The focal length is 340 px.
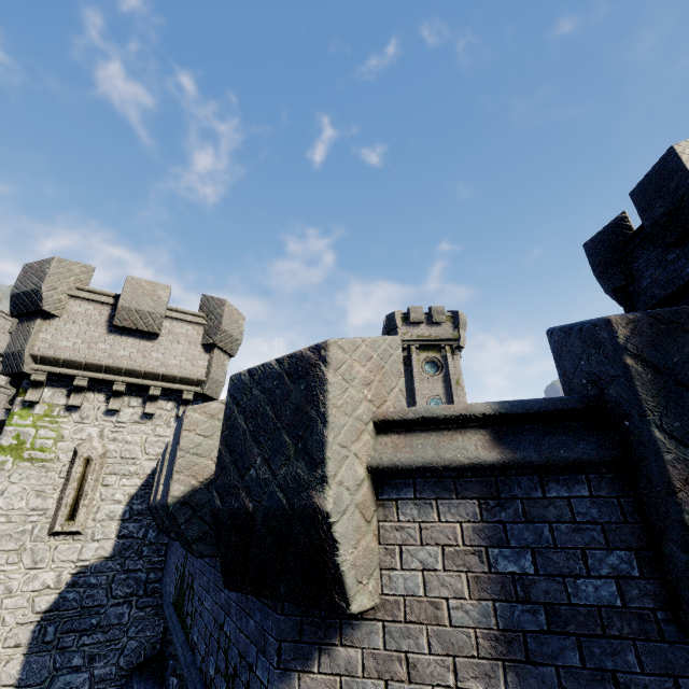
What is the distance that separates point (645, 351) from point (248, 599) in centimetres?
373

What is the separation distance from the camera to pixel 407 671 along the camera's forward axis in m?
2.20

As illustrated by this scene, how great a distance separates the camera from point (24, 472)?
927 centimetres

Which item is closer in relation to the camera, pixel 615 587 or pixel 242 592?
pixel 615 587

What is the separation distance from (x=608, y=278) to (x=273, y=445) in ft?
36.2

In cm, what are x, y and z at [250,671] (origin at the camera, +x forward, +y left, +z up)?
(276, 75, -261)

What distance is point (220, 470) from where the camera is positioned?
305cm

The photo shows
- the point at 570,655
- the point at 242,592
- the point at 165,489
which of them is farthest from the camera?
the point at 165,489

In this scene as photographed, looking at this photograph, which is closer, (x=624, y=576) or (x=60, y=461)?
(x=624, y=576)

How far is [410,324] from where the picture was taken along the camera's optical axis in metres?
34.4

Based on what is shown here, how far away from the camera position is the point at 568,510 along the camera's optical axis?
232 cm

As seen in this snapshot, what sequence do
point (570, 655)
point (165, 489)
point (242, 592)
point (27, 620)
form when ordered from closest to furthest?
point (570, 655) < point (242, 592) < point (165, 489) < point (27, 620)

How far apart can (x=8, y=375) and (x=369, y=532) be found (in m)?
12.3

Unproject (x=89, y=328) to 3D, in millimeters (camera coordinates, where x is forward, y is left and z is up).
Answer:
(10883, 8043, 493)

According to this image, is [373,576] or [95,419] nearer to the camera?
[373,576]

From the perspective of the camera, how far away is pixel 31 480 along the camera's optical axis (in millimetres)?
9281

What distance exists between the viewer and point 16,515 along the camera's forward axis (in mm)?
8898

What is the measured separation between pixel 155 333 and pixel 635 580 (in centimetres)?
1260

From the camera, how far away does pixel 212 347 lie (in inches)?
492

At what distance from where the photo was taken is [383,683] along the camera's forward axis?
220 centimetres

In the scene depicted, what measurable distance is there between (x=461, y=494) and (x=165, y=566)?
1025cm

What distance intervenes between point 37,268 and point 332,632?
13.3 m

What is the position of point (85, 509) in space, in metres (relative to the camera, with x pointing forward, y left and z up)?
(9.49, 7.13, -4.55)
